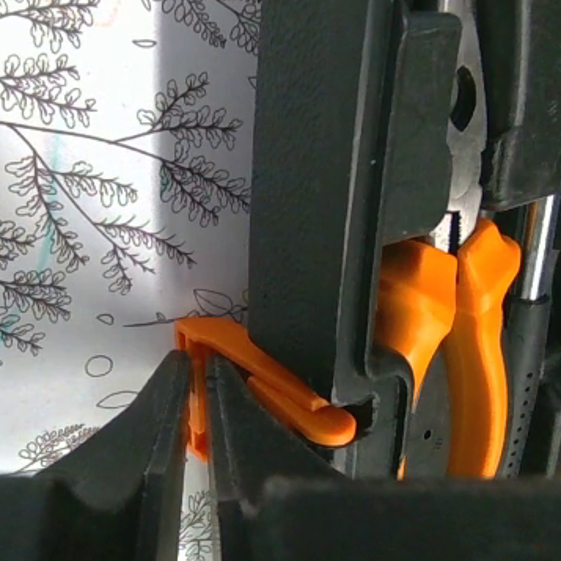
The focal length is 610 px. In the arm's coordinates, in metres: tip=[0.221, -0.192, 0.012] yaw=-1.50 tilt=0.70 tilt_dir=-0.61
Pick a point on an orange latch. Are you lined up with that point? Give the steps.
Orange latch: pixel (291, 401)
Where the gripper would land, going straight down: (185, 356)
Gap right in the image ≈ 0.002 m
Gap up in the image ≈ 0.009 m (measured parallel to the ground, though from here the point appears below the landing spot)
Image right, in the arm's axes = (cos(yaw), sin(yaw)) = (cos(-1.50), sin(-1.50)) = (0.071, -0.997)
Image up, in the arm's axes = (-sin(yaw), cos(yaw)) = (0.997, 0.071)
Move = gap right * image right + gap up * image up = 0.002 * (0.071, -0.997) + 0.009 * (0.997, 0.071) = (0.009, -0.001) m
Goal = tip + move = (0.221, -0.192) + (0.009, -0.001) = (0.230, -0.193) m
Length of the move = sqrt(0.009^2 + (-0.001)^2) = 0.009 m
Lined up (within 0.02 m)? 0.009 < 0.02, so yes
